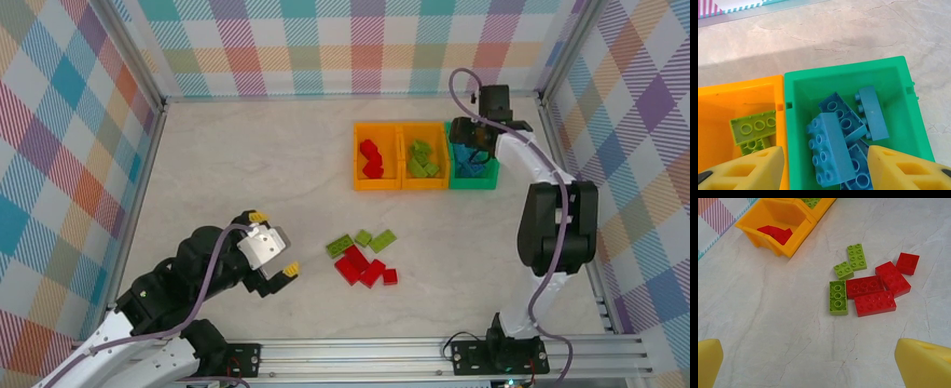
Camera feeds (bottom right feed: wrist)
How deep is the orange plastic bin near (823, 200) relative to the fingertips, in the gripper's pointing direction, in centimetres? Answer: 42.7
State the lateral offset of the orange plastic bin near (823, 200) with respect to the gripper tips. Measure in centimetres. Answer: right by 4.2
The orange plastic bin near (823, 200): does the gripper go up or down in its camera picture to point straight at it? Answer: up
